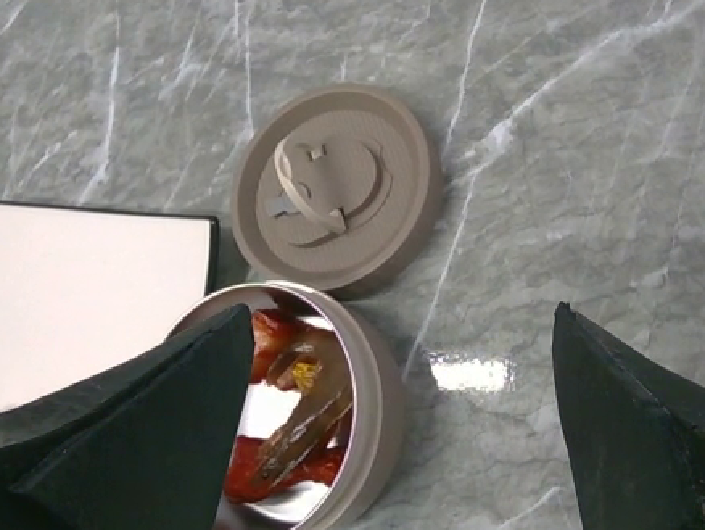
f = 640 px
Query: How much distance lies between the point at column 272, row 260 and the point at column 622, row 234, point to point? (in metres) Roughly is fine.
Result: About 0.17 metres
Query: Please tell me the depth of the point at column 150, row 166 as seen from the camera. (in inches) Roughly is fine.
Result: About 16 inches
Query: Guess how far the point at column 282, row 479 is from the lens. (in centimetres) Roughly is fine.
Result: About 28 centimetres
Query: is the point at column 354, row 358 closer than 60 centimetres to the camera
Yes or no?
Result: Yes
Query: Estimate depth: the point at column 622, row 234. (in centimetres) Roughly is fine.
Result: About 28 centimetres
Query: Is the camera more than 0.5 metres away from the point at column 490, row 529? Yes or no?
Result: No
